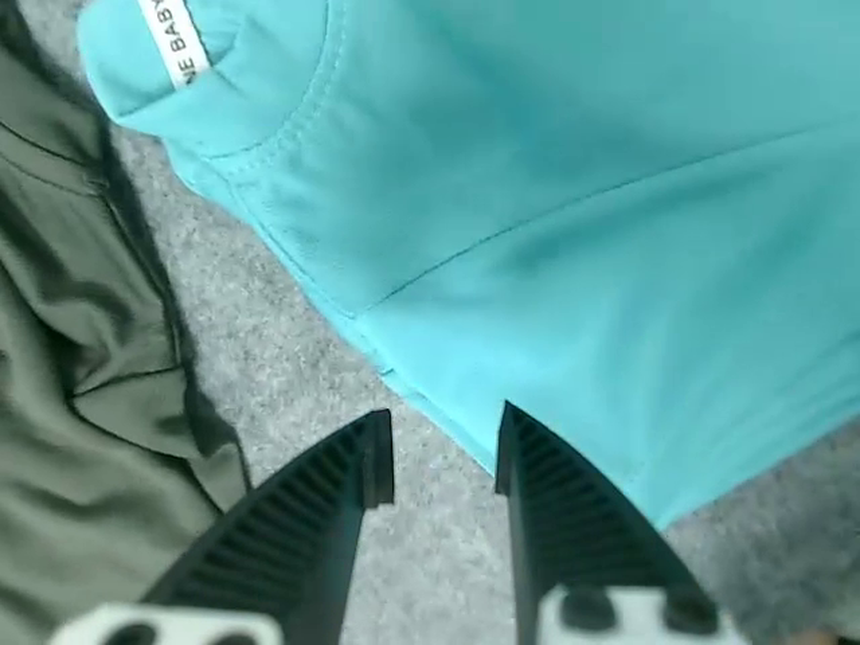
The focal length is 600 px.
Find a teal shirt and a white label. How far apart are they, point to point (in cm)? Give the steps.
Teal shirt: pixel (605, 202), depth ≈ 16.1 cm
White label: pixel (179, 38), depth ≈ 16.4 cm
Difference in the image plane ≈ 12.2 cm
Depth difference = 16.4 - 16.1 = 0.3 cm
Straight-line distance = √(difference in the image plane² + depth difference²) = √(12.2² + 0.3²) = 12.2 cm
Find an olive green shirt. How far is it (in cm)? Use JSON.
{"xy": [67, 405], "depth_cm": 17.4}
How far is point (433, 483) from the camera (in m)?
0.187
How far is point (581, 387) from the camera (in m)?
0.174
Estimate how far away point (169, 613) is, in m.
0.074
